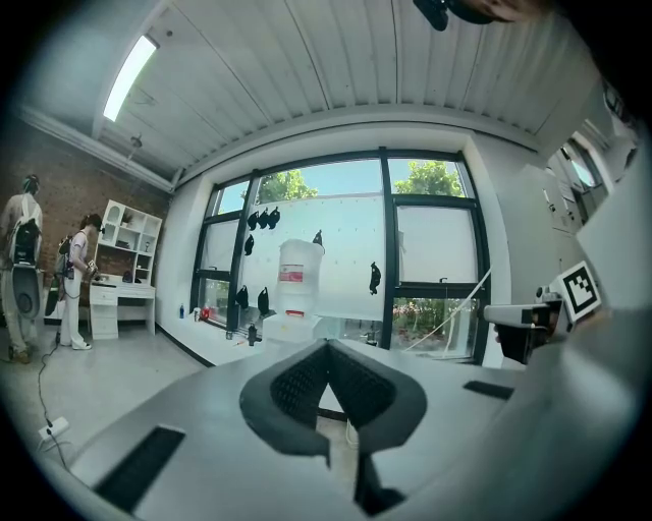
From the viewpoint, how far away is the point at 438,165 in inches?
49.97

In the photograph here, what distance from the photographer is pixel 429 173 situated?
1.29m

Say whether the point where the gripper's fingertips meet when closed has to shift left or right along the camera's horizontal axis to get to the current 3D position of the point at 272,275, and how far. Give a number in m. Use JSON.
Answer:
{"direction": "left", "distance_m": 0.568}

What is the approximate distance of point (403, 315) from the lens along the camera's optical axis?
119.9cm

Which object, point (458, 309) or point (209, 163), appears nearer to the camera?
point (458, 309)

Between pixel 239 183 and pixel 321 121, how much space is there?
1.61 meters

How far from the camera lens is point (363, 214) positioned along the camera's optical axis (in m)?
1.47

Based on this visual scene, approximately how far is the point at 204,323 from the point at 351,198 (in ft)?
8.29

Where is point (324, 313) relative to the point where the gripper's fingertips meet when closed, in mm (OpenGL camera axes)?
(4, -445, -1308)

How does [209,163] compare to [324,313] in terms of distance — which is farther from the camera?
[209,163]

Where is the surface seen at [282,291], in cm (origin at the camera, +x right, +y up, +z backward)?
(-23.7, -17.4, -87.2)

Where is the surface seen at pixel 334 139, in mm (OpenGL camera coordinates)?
(126, 1347, -1429)

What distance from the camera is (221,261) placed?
190.8cm

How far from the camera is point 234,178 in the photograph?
2.16 meters

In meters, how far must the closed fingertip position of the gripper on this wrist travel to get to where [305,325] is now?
0.74

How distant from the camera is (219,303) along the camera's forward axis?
1913 mm

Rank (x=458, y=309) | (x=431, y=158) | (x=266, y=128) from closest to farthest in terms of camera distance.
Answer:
(x=458, y=309), (x=431, y=158), (x=266, y=128)

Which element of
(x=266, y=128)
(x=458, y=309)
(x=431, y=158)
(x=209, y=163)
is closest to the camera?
(x=458, y=309)

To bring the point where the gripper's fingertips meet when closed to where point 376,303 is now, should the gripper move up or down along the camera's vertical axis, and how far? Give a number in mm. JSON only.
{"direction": "down", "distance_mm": 319}

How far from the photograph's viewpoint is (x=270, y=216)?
5.845 feet

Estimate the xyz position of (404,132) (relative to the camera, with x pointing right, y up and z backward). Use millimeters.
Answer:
(832, 1320, -1182)

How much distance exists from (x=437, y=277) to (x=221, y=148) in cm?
324.1

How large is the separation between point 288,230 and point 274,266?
429 mm

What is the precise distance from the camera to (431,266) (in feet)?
3.82

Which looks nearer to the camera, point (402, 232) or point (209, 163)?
point (402, 232)

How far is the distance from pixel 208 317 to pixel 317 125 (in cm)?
290.1

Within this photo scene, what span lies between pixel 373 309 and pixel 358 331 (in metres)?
0.24
